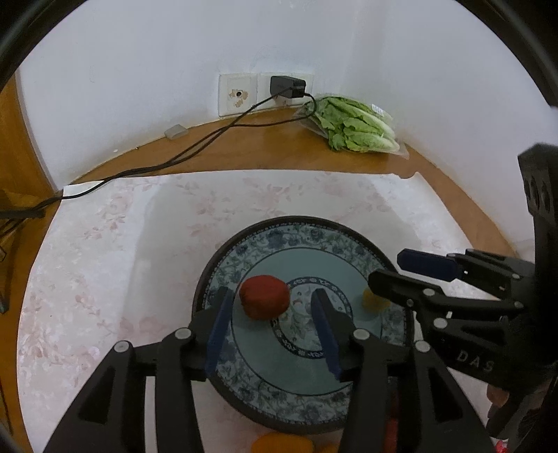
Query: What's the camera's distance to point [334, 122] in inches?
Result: ~13.5 inches
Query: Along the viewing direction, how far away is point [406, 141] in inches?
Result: ~18.4 inches
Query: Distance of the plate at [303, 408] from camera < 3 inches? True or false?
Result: false
